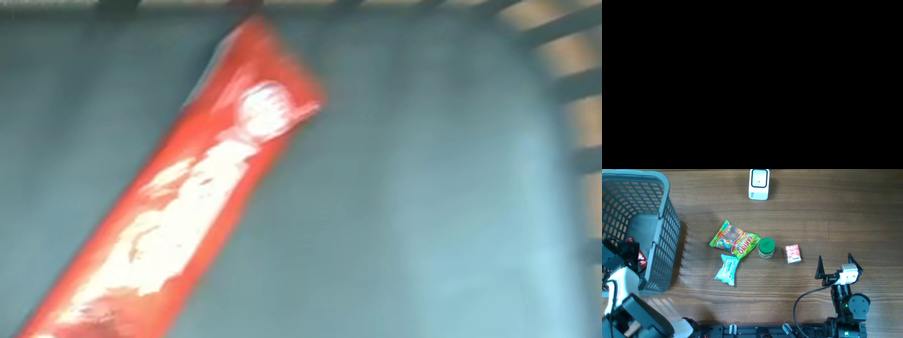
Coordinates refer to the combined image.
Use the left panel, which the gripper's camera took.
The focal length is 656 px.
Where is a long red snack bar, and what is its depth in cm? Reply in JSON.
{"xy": [153, 246], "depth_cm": 17.3}
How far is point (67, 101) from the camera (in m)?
0.16
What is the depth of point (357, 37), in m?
0.22
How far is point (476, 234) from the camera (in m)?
0.24
